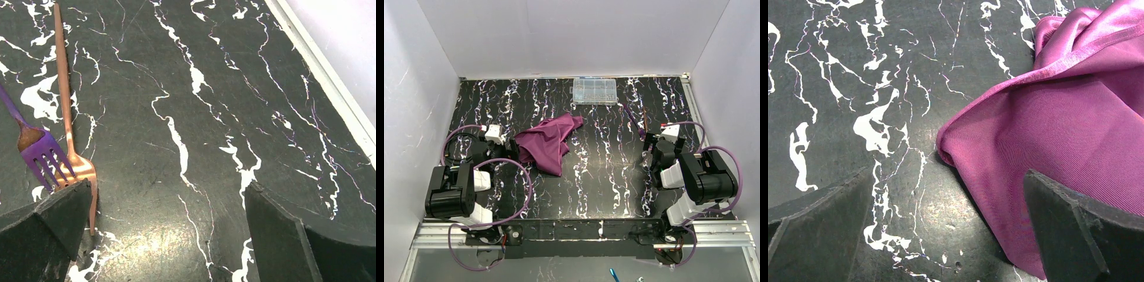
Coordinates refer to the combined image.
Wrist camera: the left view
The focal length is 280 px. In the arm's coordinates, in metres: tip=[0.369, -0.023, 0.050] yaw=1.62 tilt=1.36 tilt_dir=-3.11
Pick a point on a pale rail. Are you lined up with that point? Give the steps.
Pale rail: pixel (348, 107)
Where the gripper would land if lowered vertically: (161, 208)
Error right in the picture ≈ 0.166 m
Error up in the picture ≈ 0.096 m
Picture right, in the arm's axes = (cos(yaw), sin(yaw)) = (cos(1.62), sin(1.62)) = (-0.049, 0.999)
Picture up, in the arm's axes = (-sin(yaw), cos(yaw)) = (-0.999, -0.049)
Move = error right * picture right + error up * picture up = 0.166 * (-0.049, 0.999) + 0.096 * (-0.999, -0.049) = (-0.104, 0.161) m
New position = tip + move = (0.369, -0.023) + (-0.104, 0.161) = (0.265, 0.138) m
Length of the move = sqrt((-0.104)^2 + 0.161^2) = 0.192 m
Lined up (within 0.02 m)? 0.192 >= 0.02, so no
